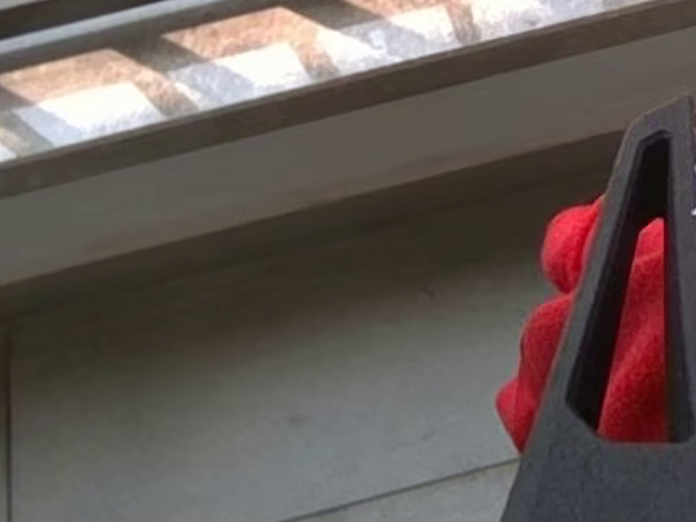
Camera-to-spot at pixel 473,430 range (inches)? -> 35.6 in
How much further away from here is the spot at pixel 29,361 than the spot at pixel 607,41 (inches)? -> 12.5 in
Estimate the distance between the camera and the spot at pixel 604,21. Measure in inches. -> 27.7 in
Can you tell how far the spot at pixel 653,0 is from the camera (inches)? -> 27.1 in
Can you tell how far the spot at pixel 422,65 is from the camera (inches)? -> 28.7 in
